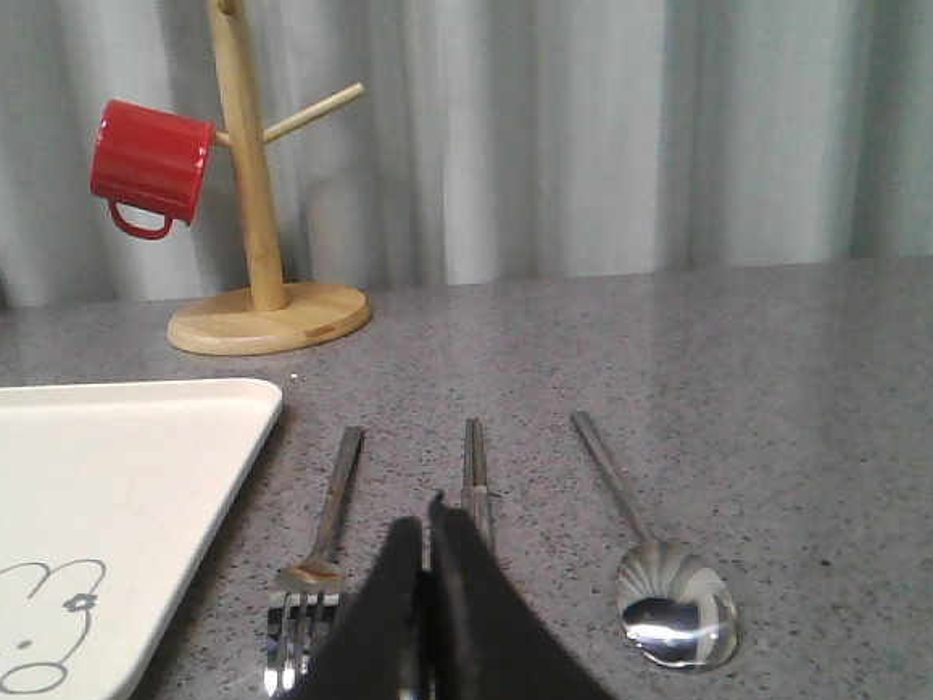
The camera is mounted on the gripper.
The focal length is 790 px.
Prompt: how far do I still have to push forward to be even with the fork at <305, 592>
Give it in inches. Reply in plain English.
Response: Ignoring sideways offset, the fork at <305, 592> is ahead of the fingertips along the approach axis by 4.6 in.

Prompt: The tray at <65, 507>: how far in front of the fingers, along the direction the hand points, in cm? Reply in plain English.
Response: The forward distance from the fingertips along the approach axis to the tray at <65, 507> is 20.9 cm.

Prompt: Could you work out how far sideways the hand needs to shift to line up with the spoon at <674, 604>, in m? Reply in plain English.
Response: The arm's lateral step to align the jaws with the spoon at <674, 604> is 0.078 m right.

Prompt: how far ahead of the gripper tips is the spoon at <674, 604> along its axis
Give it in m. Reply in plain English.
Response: Looking down the gripper's axis, the fingertips are behind the spoon at <674, 604> by 0.114 m.

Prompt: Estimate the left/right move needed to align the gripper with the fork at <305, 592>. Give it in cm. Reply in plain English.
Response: The left-right offset of the fork at <305, 592> with respect to the end effector is 4.0 cm left.

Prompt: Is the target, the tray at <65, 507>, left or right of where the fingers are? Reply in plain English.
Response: To bring the tool in line with the tray at <65, 507>, nudge it left.

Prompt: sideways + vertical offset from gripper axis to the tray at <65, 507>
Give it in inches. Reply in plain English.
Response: Aligning the claw with the tray at <65, 507> in the gripper's frame takes 6.3 in left and 4.6 in down.

